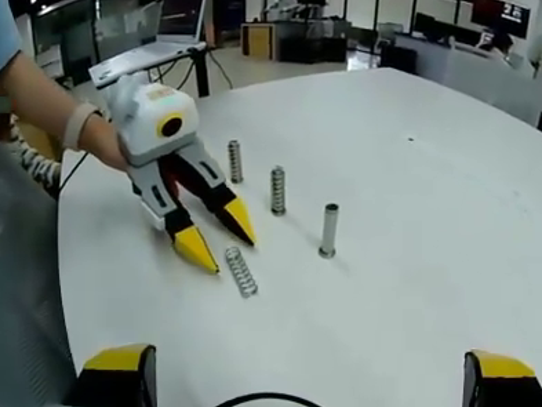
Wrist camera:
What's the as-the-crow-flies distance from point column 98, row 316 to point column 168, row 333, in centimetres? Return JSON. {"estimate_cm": 8.2}
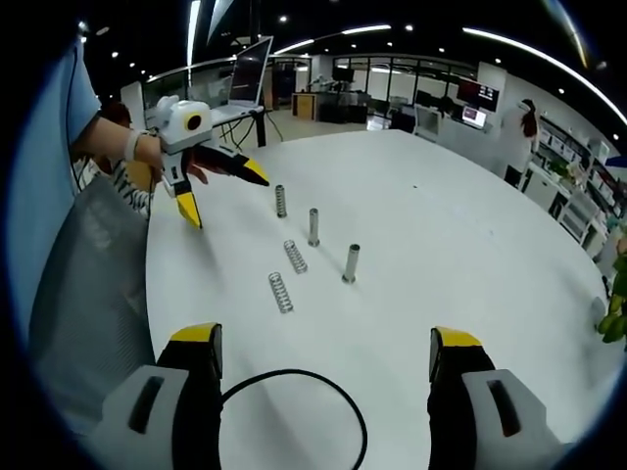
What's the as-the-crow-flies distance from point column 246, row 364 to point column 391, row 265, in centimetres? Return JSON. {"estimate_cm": 22.4}
